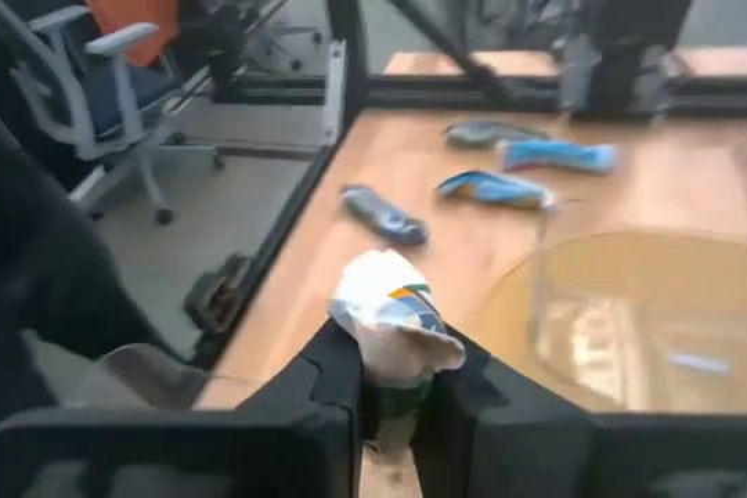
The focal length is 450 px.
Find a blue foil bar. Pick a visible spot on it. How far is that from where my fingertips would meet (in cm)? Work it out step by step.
Where the fingertips would meet: at (378, 322), depth: about 10.9 cm
Blue foil bar: at (494, 190), depth: about 50.7 cm
Forward = object depth - fingertip depth = 50.7 - 10.9 = 39.8 cm
Right of the fingertips: about 17.1 cm
Down from the fingertips: about -8.2 cm
Distance = sqrt(forward^2 + right^2 + down^2) = sqrt(39.8^2 + 17.1^2 + (-8.2)^2) = 44.1 cm
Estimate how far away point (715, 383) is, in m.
0.34
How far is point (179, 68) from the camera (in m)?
2.67
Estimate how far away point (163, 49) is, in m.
2.46
